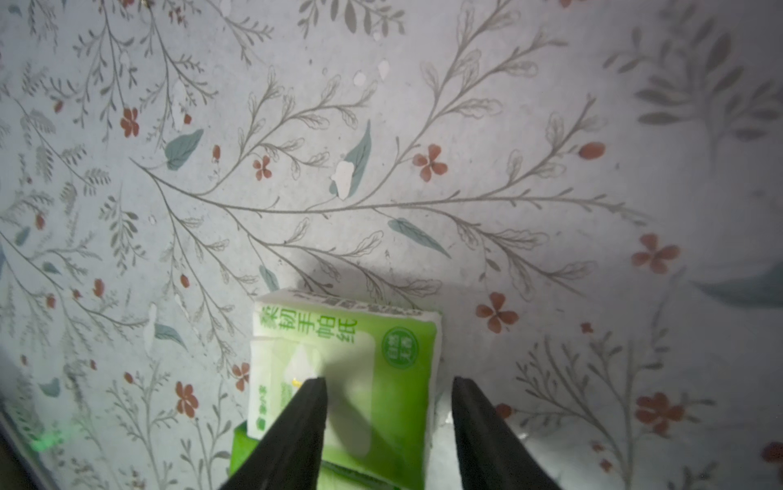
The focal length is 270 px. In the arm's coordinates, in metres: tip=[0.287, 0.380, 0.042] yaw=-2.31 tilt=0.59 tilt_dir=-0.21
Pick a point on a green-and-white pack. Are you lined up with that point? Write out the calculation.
Green-and-white pack: at (371, 348)
Where the gripper would land: (389, 396)
Error right in the picture ≈ -0.005 m
Error up in the picture ≈ 0.016 m
Picture right, in the arm's axes = (cos(yaw), sin(yaw)) = (cos(-2.31), sin(-2.31)) = (-0.674, -0.739)
Picture up, in the arm's axes = (-sin(yaw), cos(yaw)) = (0.739, -0.674)
Move = error right × picture right + error up × picture up = -0.005 × (-0.674, -0.739) + 0.016 × (0.739, -0.674) = (0.015, -0.007) m
Target = tip + move = (0.287, 0.380) + (0.015, -0.007) = (0.302, 0.373) m
Length of the move = √(0.015² + (-0.007)²) = 0.017 m
Lined up (within 0.02 m)? 0.017 < 0.02, so yes
